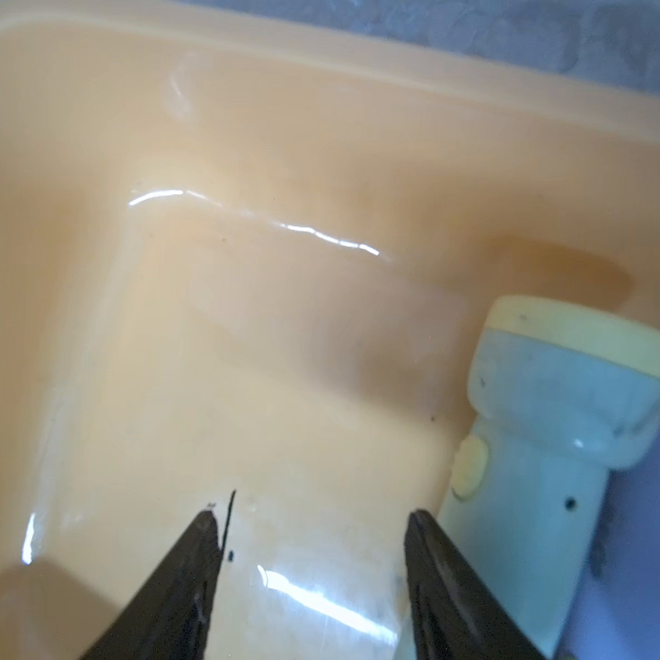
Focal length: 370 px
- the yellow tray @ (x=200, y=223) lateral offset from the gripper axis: Left by 5 centimetres.
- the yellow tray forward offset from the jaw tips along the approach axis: 9 centimetres.
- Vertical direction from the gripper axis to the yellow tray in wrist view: Up.
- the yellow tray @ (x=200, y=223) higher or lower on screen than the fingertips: Higher.
